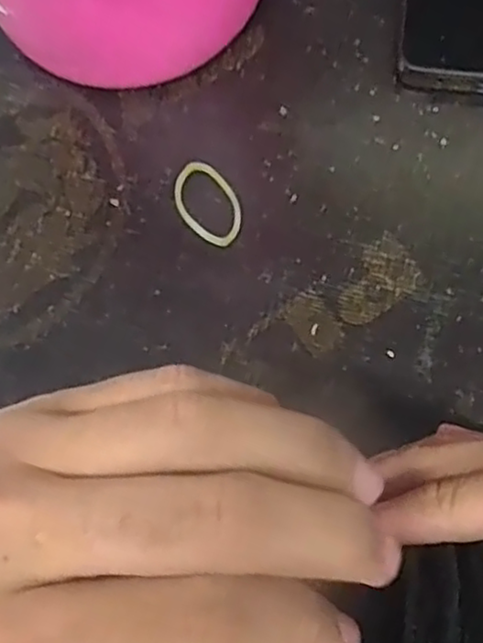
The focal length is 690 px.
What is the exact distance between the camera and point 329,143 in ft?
0.922

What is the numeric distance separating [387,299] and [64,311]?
0.122 m

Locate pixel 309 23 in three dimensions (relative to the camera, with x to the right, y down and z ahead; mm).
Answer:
(29, -122, 301)

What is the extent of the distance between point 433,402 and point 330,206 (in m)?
0.086

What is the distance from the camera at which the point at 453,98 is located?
0.280 meters

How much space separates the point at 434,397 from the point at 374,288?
0.047m

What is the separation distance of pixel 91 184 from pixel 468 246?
14.9 centimetres

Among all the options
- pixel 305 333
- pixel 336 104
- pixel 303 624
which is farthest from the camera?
pixel 336 104

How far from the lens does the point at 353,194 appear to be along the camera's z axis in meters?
0.272

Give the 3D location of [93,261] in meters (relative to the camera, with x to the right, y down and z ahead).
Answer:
(-0.056, -0.022, 0.283)

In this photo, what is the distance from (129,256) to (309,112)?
0.301ft

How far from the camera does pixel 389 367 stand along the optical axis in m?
0.247

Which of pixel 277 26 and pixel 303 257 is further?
pixel 277 26

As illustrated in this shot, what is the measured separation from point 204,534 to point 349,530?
0.030m

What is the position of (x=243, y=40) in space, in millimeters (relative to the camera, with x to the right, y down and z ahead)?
(2, -113, 301)

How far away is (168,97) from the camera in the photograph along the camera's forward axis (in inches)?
11.84

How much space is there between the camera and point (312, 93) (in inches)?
11.42

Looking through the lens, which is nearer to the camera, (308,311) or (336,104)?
(308,311)

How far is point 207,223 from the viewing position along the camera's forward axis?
277 millimetres

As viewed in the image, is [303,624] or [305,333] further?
[305,333]

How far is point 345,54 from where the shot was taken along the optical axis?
0.293m

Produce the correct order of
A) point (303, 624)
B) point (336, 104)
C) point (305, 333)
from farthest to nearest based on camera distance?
1. point (336, 104)
2. point (305, 333)
3. point (303, 624)

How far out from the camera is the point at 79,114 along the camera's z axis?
0.303 metres
